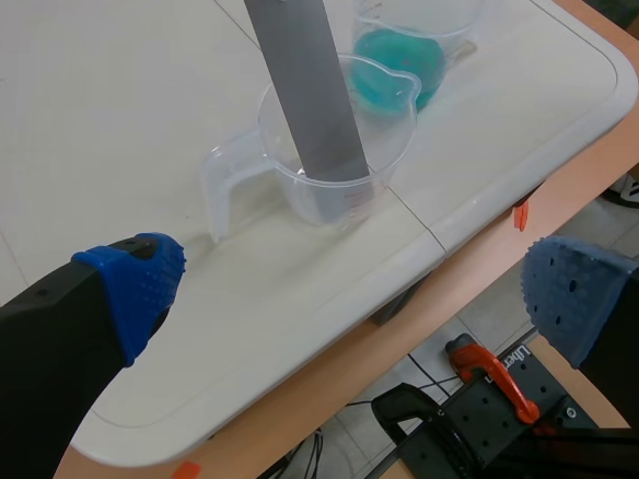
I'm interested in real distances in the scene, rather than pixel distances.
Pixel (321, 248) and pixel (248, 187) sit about 7.6 centimeters from each other.
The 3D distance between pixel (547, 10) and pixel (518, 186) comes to 21.8 centimeters.
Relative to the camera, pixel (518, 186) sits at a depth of 34.6 centimeters.
